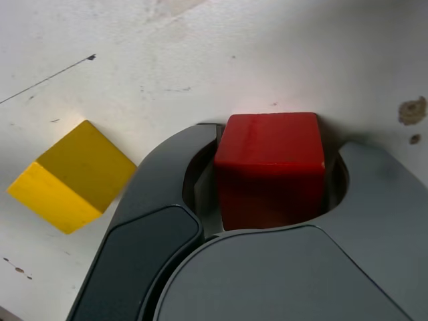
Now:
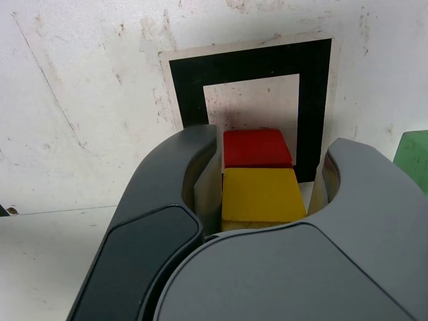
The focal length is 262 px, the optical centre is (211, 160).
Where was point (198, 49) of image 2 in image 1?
out of view
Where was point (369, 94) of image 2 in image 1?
out of view
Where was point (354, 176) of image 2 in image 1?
moved
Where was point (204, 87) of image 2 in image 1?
out of view
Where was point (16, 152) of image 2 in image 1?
out of view
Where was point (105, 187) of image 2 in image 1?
[23, 19]
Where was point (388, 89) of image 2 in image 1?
out of view
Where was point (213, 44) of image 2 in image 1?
out of view
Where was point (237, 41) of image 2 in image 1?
out of view
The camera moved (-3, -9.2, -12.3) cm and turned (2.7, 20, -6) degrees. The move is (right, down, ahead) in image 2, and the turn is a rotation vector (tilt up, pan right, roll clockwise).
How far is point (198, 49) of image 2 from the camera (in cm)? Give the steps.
In image 1: out of view, so can't triangulate
Depth by eye ≈ 15.3 cm
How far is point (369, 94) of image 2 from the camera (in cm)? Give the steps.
In image 1: out of view, so can't triangulate
Depth by eye ≈ 16.8 cm
